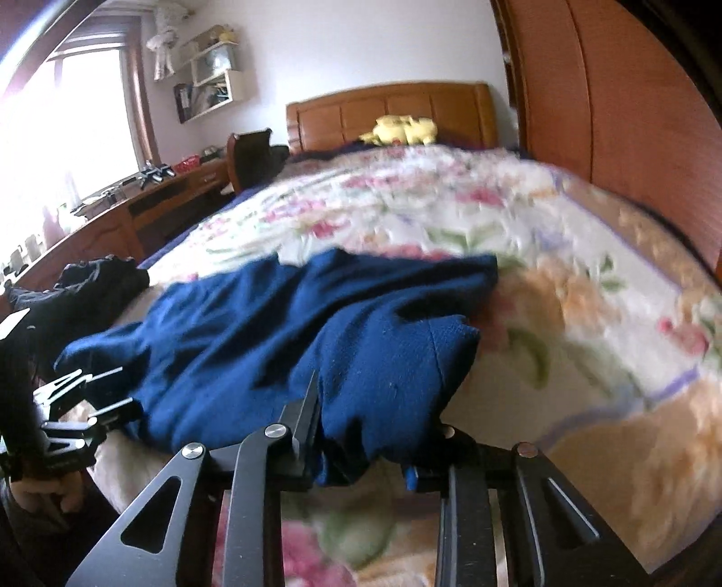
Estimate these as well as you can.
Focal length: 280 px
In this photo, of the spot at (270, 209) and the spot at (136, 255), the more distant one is the spot at (136, 255).
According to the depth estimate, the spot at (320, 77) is 1.43 m from the camera.
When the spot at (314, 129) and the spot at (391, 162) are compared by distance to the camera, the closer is the spot at (391, 162).
